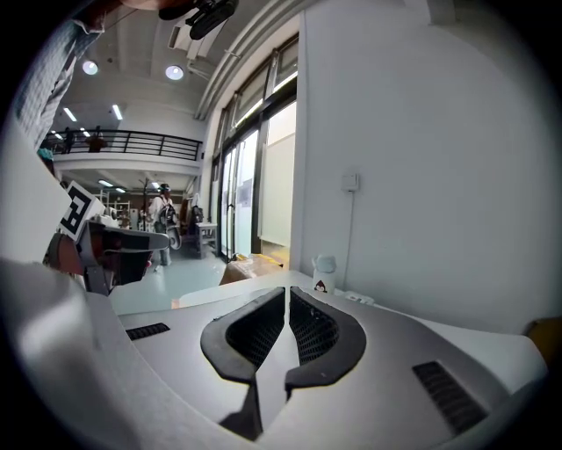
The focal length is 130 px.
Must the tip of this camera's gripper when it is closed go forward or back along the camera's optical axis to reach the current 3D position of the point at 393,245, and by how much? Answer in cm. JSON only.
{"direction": "forward", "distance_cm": 34.6}

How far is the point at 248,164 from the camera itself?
6.244 feet

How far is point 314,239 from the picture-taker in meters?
0.733

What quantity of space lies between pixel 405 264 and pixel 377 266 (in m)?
0.119

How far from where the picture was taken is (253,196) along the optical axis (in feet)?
5.453

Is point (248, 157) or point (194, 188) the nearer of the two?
point (248, 157)

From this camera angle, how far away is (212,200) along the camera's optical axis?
3223 mm

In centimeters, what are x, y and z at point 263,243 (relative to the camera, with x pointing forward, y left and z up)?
(166.8, 30.3, -26.1)

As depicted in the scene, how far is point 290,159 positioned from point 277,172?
0.226m

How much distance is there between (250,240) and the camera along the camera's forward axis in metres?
1.774

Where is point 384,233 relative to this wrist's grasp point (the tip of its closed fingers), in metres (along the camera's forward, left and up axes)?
(0.377, -0.410, 0.008)

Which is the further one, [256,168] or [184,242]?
[184,242]

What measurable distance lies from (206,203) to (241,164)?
1.868 meters

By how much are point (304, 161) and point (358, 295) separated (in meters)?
0.746

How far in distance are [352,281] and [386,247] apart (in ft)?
0.752

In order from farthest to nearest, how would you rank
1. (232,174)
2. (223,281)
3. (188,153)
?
(188,153)
(232,174)
(223,281)

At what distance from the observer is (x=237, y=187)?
6.897 ft

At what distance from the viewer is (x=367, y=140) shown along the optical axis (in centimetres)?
51.2

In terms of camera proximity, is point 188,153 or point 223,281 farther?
point 188,153

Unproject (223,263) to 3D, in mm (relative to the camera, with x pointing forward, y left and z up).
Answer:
(2435, 1279, -811)

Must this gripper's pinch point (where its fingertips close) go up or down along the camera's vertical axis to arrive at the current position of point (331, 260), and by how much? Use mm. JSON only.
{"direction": "down", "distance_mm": 75}

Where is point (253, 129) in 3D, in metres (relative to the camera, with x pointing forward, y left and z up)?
(1.805, 0.539, 1.461)

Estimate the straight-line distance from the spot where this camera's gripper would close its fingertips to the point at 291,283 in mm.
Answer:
552

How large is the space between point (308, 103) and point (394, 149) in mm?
686

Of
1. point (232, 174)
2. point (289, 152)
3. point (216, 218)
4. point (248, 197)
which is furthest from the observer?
point (216, 218)

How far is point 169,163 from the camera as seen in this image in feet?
10.090

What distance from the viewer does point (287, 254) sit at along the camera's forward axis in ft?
4.459
